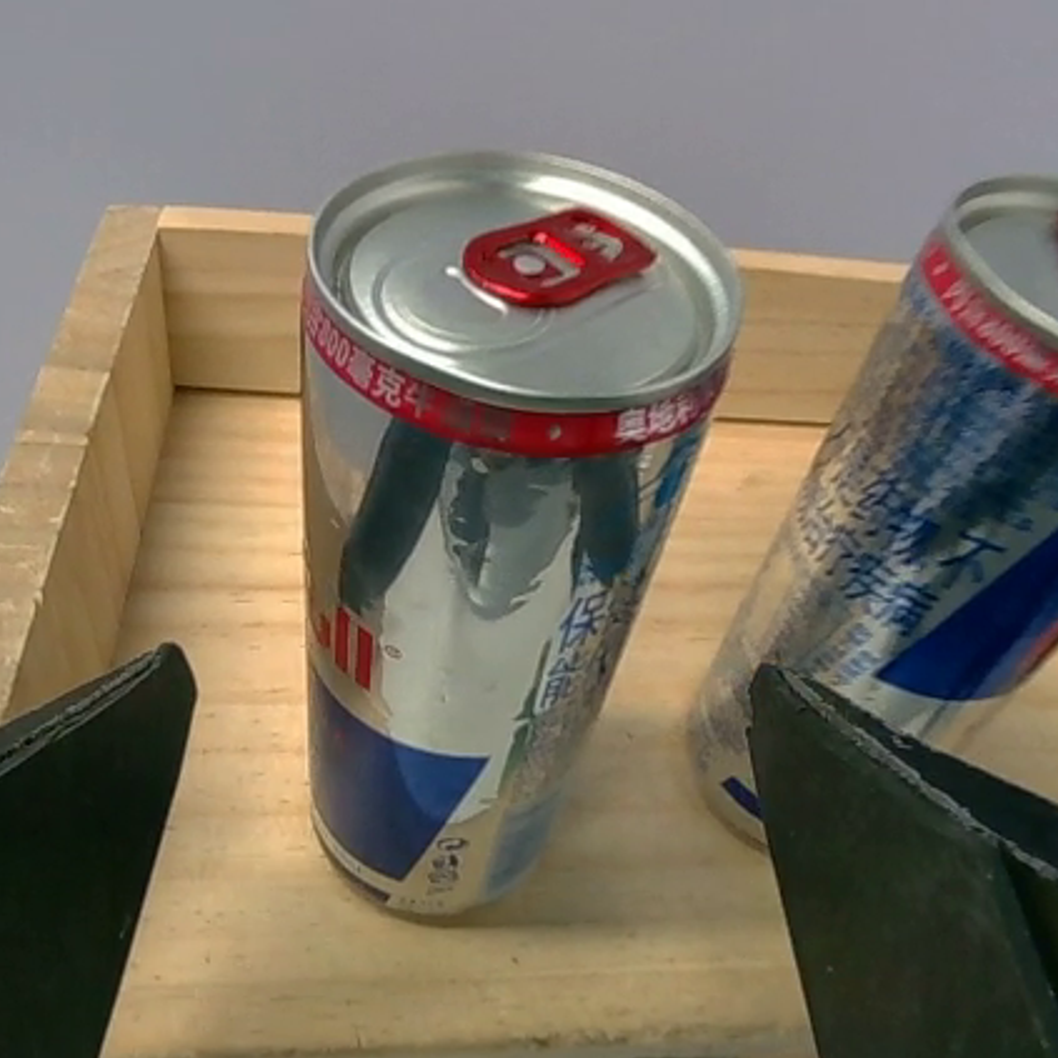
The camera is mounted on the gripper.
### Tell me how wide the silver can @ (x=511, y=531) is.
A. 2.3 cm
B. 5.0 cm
B

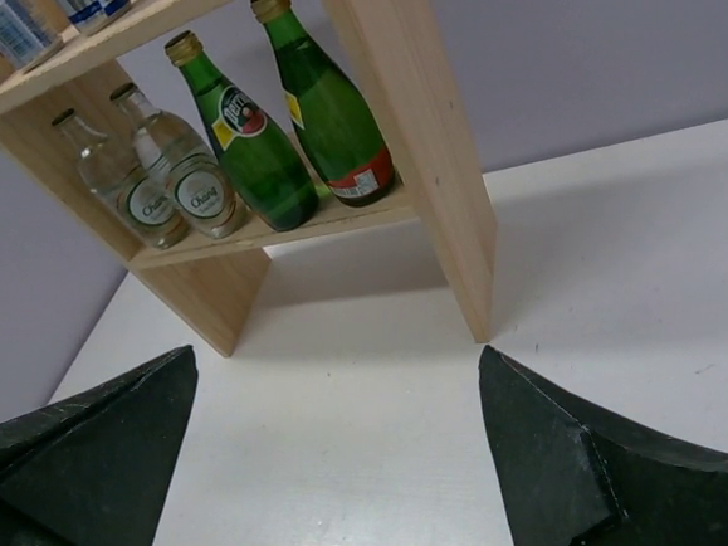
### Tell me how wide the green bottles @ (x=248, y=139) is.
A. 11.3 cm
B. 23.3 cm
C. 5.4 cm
C

